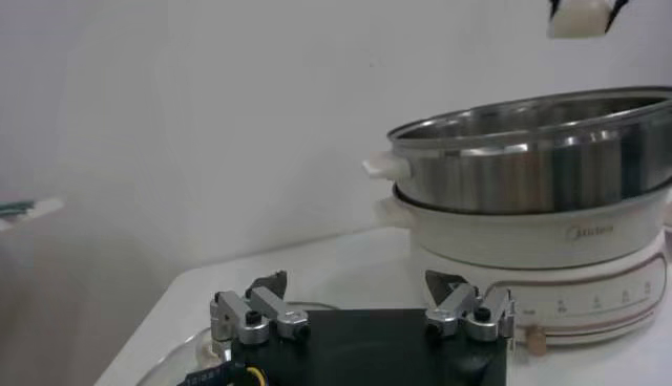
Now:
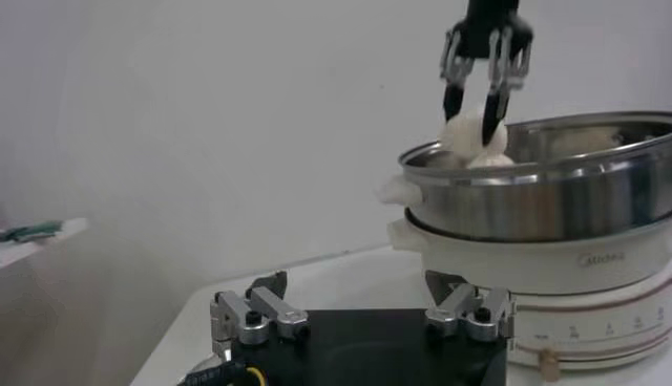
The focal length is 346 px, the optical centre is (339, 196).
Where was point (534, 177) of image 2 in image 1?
[525, 147]
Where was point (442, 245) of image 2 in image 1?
[430, 220]
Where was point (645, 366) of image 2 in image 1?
[629, 340]
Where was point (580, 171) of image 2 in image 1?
[570, 140]
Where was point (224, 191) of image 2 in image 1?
[208, 171]
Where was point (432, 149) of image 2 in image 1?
[422, 126]
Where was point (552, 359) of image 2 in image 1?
[539, 334]
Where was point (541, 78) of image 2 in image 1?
[532, 59]
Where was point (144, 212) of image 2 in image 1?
[125, 193]
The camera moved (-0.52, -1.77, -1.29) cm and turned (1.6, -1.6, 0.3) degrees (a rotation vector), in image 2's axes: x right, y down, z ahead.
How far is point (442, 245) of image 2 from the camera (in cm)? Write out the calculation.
Same point in image 1: (430, 220)
Lens distortion: small
Without the rotation = (430, 220) rotated by (-1.6, 1.6, -0.3) degrees = (441, 229)
Disparity in y = 229 - 245 = -16 px
Pixels from centre = 229 - 196 = 33 px
Depth = (focal length * move down - pixels from centre * move ahead) / disparity = (346 * (-1.77) - 33 * (-1.29)) / (-16) = (-612.42 - (-42.57)) / (-16) = -569.85 / (-16) = 35.6 cm
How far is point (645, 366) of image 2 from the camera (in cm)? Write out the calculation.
Same point in image 1: (629, 340)
Lens distortion: small
Without the rotation = (629, 340) rotated by (-1.6, 1.6, -0.3) degrees = (650, 354)
Disparity in y = 354 - 366 = -12 px
Pixels from centre = 354 - 196 = 158 px
Depth = (focal length * move down - pixels from centre * move ahead) / disparity = (346 * (-1.77) - 158 * (-1.29)) / (-12) = (-612.42 - (-203.82)) / (-12) = -408.6 / (-12) = 34.1 cm
